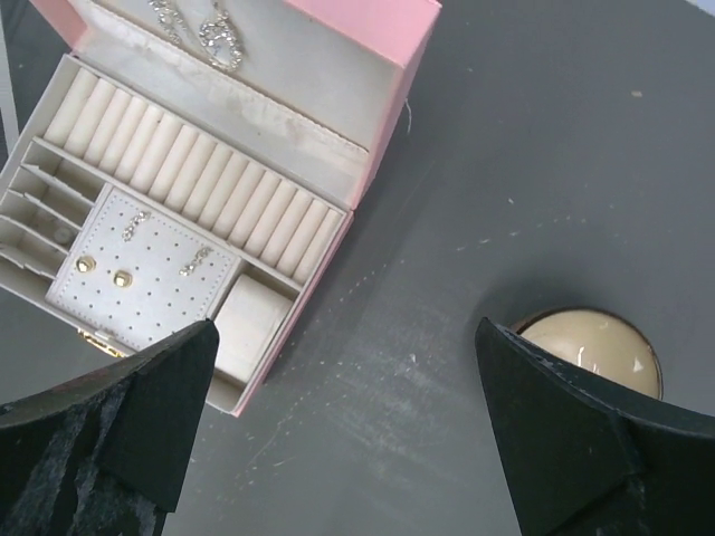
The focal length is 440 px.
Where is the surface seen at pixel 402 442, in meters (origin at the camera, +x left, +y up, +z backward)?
(-0.041, -0.155, -0.396)

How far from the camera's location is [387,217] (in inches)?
15.25

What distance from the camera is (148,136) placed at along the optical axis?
1.037 ft

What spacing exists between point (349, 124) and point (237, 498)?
345mm

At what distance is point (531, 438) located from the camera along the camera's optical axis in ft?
0.35

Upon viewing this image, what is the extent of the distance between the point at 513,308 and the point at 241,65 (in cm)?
29.3

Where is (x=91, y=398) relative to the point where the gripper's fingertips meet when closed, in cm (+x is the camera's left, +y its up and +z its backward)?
(4.6, -0.4, 6.8)

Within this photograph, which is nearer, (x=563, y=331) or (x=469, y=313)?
(x=563, y=331)

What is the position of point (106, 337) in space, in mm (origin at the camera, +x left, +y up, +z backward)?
(177, -47, -307)

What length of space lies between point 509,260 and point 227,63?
0.905 feet

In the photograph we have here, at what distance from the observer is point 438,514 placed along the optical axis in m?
0.40

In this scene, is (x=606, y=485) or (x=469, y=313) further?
(x=469, y=313)

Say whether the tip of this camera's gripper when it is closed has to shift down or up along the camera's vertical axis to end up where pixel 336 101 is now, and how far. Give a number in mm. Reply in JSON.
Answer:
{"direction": "up", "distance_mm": 107}

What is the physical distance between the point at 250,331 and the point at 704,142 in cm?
42.2

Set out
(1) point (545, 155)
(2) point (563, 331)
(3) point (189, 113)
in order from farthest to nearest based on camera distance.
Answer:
(1) point (545, 155)
(2) point (563, 331)
(3) point (189, 113)

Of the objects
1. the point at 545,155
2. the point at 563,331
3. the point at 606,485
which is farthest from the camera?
the point at 545,155

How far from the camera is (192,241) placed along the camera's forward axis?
1.028ft

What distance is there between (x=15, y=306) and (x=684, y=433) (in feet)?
1.58

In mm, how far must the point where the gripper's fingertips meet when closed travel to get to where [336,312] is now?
243

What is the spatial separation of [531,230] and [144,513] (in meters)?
0.37

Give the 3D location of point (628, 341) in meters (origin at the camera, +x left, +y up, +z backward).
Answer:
(-0.207, -0.053, -0.332)

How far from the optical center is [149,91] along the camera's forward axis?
0.30 m

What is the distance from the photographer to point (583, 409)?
0.272 feet

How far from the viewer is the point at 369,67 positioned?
0.18m

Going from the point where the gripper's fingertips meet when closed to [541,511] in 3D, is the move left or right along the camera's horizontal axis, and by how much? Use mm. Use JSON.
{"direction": "right", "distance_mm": 47}

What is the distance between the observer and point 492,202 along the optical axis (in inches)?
15.24

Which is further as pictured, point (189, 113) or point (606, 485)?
point (189, 113)
